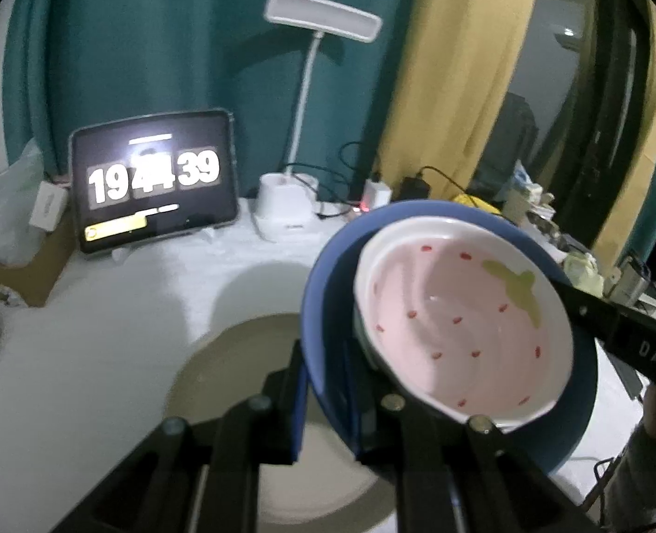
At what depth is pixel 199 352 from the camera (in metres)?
0.207

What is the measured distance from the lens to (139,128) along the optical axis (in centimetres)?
29.4

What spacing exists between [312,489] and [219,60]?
1.721 ft

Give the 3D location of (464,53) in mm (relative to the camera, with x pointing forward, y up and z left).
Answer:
(328, 349, -221)

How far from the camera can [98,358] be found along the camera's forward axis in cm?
20.1

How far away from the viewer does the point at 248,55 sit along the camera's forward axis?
322mm

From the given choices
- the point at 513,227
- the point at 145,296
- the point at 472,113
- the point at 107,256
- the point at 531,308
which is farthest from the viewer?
the point at 472,113

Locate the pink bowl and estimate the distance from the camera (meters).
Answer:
(462, 321), 0.166 meters

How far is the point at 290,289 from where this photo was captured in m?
0.336

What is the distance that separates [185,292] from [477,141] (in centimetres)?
56.0

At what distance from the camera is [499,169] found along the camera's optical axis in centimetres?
94.4

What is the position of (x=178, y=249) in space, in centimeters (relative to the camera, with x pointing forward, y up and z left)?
(34.8, 2.4, 20.2)

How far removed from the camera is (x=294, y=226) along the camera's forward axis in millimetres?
432

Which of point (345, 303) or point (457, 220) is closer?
point (345, 303)

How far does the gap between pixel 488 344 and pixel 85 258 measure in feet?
1.517

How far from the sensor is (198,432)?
68 mm

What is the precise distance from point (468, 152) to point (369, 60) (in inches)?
10.32
